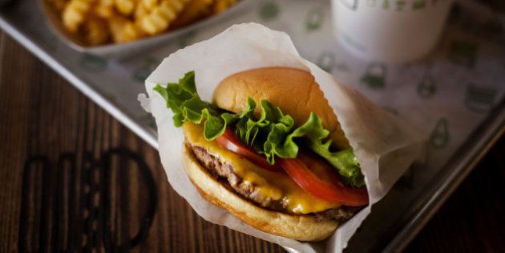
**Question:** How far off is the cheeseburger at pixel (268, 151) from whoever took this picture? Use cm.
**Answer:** 42.2

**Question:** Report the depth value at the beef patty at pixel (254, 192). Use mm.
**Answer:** 421

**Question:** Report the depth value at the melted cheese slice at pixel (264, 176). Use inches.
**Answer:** 16.8

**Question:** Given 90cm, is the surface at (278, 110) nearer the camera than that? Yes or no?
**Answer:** Yes.

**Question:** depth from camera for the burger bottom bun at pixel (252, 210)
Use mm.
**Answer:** 424

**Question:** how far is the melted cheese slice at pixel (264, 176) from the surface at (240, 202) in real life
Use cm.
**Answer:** 2.0

